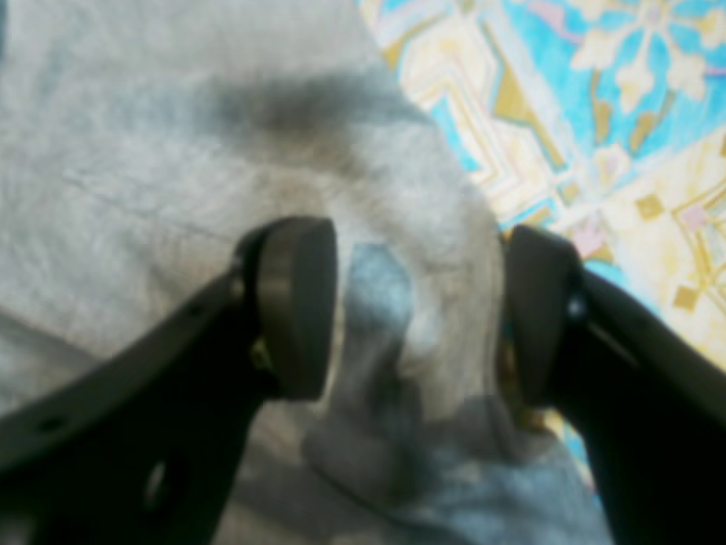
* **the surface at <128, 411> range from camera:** 6.1 centimeters
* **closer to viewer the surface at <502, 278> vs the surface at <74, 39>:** the surface at <502, 278>
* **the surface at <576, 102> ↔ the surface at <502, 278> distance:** 6.8 centimeters
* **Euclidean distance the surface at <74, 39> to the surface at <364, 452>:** 16.8 centimeters
